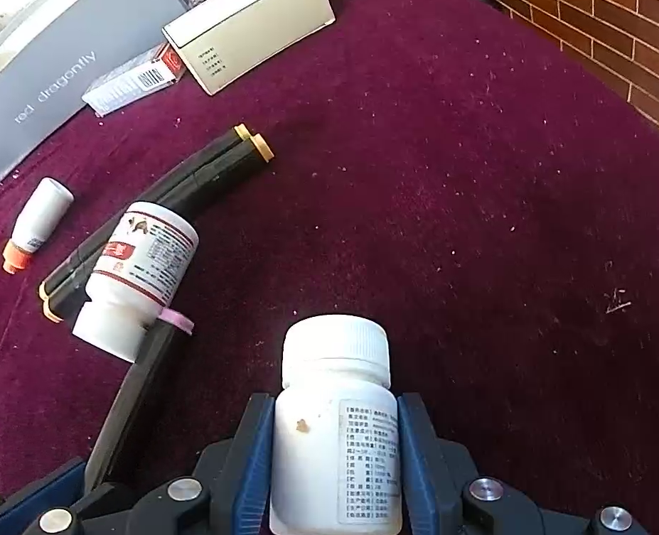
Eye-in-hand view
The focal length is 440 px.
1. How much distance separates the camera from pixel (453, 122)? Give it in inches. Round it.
Approximately 7in.
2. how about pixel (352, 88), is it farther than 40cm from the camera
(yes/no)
No
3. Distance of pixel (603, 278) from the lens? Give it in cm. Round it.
Roughly 12cm.
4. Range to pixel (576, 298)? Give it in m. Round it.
The camera is 0.12m from pixel (576, 298).
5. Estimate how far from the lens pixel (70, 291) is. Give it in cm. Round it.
20cm or so.
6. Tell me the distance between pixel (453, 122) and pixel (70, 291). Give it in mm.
199mm or so.
